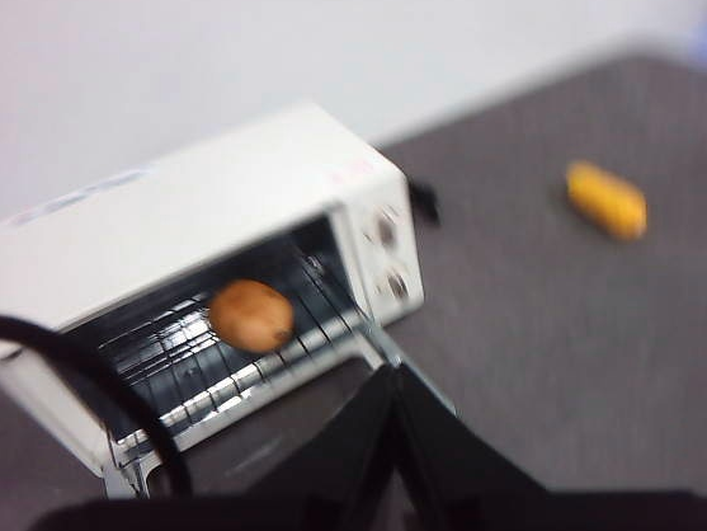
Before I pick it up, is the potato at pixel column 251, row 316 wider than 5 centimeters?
Yes.
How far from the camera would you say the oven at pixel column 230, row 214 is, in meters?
About 0.509 meters from the camera.
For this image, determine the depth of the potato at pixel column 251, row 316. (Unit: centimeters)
The depth is 51.9 centimeters.
